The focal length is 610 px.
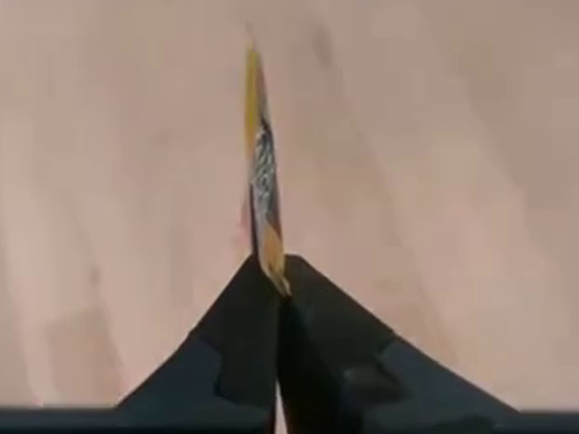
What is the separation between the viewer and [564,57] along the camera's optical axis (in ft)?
0.865

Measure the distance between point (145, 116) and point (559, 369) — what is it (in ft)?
0.696

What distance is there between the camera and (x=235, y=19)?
0.302 metres

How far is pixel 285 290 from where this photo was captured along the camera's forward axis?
0.092 metres

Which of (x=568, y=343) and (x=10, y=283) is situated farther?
(x=10, y=283)

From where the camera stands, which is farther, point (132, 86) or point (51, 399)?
point (132, 86)

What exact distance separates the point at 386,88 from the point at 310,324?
21.2 centimetres

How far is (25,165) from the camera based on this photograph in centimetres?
31.1

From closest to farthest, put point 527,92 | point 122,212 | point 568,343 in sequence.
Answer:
point 568,343
point 527,92
point 122,212

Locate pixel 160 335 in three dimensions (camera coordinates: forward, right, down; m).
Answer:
(0.274, -0.060, 0.054)

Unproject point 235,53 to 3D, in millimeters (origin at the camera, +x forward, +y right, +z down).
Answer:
(297, -28, -81)

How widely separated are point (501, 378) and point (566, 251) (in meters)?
0.055

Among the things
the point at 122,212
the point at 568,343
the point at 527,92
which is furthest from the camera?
the point at 122,212

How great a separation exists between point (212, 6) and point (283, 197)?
0.361 feet

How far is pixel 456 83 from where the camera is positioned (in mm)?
271

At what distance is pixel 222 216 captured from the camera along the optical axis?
281mm

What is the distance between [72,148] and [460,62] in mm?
193

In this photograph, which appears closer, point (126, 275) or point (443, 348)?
point (443, 348)

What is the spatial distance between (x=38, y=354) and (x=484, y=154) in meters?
0.224

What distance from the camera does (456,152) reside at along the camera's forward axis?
0.868ft

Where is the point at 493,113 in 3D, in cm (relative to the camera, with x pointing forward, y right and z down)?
(26.5, 8.5, -4.4)

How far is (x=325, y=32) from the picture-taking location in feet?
0.948

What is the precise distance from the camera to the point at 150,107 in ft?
0.990
